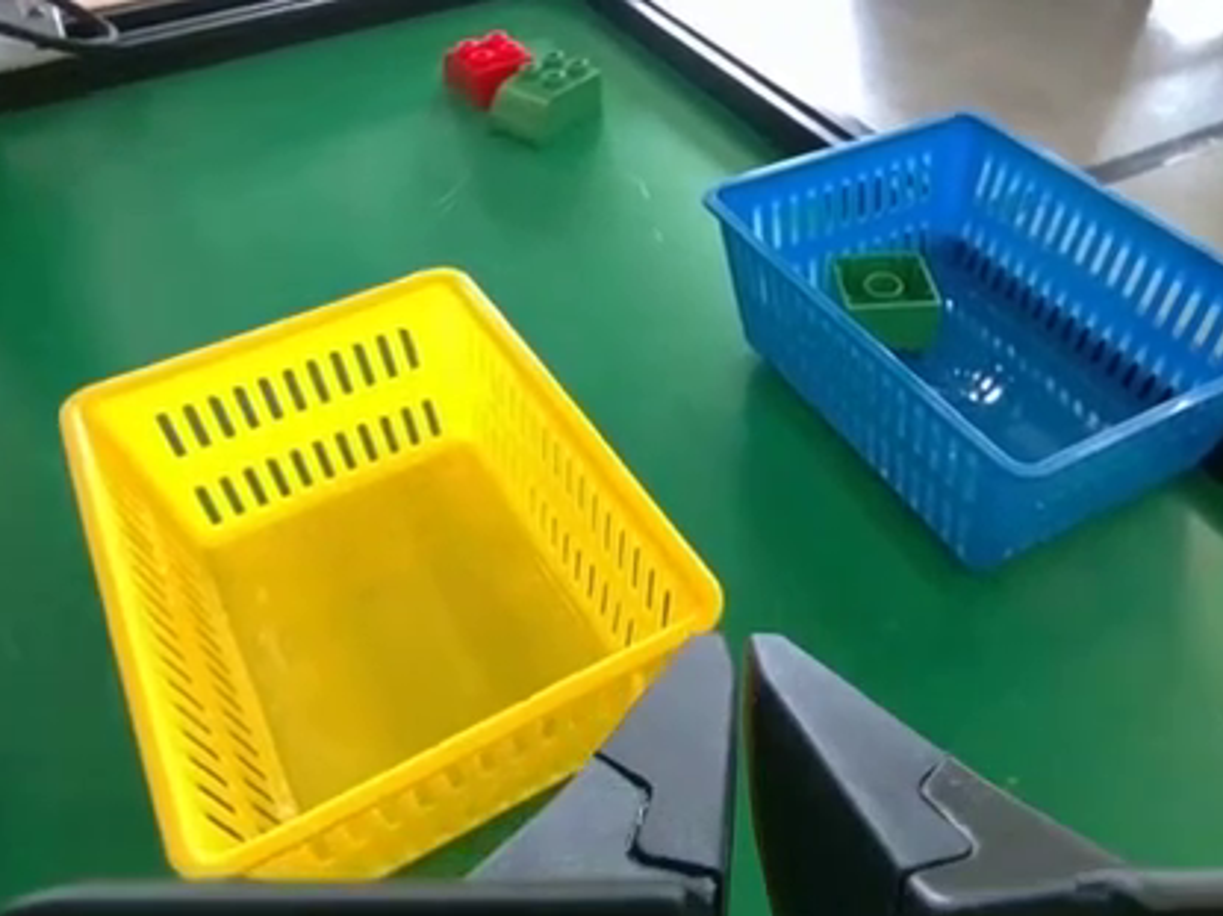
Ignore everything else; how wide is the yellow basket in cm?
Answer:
11.2 centimeters
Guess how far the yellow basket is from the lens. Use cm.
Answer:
26.9 centimeters
